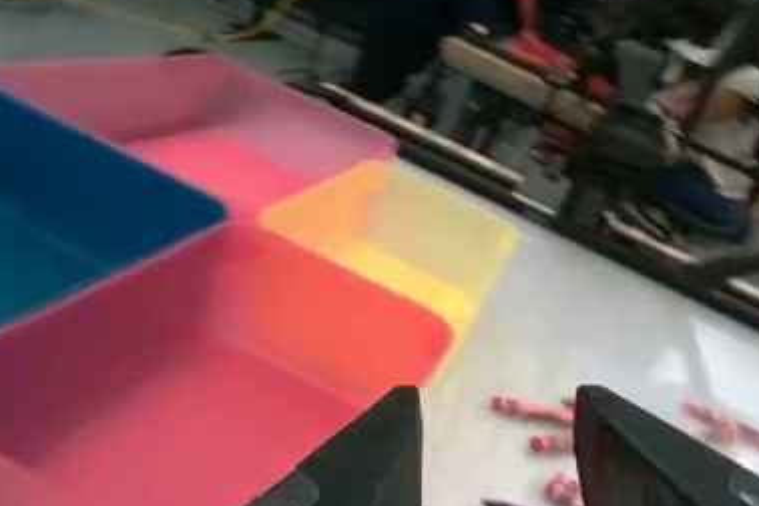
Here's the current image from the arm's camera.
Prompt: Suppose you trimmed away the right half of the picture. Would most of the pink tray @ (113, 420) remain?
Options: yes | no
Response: yes

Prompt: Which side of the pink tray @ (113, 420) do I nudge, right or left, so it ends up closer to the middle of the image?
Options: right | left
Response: left

